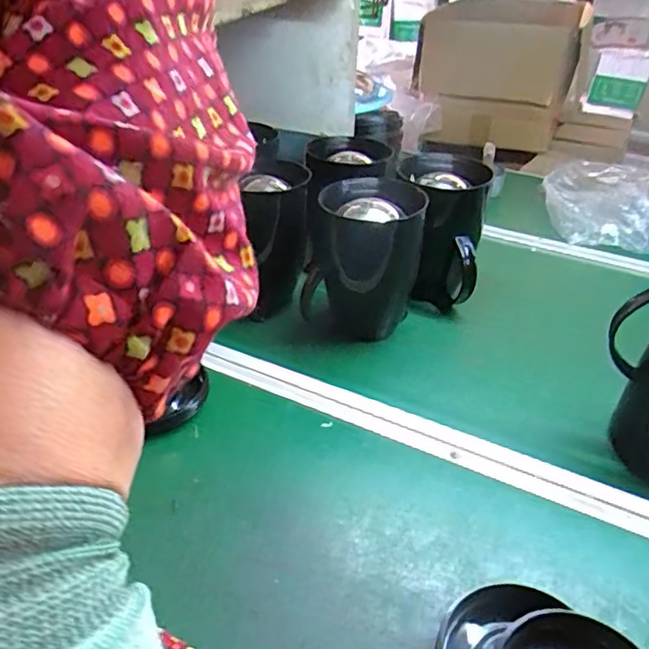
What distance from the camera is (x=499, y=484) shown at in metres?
0.578

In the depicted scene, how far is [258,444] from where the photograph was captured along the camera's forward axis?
616 millimetres

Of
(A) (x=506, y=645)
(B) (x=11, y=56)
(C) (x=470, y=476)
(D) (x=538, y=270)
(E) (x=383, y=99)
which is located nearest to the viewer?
(B) (x=11, y=56)

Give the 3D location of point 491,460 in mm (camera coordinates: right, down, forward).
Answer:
(174, 141, 599)

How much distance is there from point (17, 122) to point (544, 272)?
0.950 meters

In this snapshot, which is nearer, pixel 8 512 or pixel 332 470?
pixel 8 512

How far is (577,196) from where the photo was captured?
118.0cm

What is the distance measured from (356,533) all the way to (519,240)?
68.8 cm

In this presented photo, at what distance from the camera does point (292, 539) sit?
0.519 metres

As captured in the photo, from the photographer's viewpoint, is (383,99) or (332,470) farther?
(383,99)

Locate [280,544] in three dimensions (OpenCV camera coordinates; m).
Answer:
(-0.039, 0.197, 0.515)

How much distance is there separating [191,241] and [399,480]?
0.476 metres

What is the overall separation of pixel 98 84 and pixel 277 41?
0.959 meters

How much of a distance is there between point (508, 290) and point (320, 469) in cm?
48.9

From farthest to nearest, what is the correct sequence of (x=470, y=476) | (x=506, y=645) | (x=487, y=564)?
(x=470, y=476) → (x=487, y=564) → (x=506, y=645)

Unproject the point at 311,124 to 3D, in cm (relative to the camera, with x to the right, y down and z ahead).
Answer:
(-2.5, -39.4, 113.3)

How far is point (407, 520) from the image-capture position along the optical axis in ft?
1.769

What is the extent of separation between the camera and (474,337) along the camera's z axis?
0.807 m

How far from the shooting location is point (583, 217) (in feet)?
3.560

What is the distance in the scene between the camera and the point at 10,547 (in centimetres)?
10.6

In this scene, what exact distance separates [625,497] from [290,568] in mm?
330

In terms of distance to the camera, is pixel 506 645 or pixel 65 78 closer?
pixel 65 78

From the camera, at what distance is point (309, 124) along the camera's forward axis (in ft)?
3.732
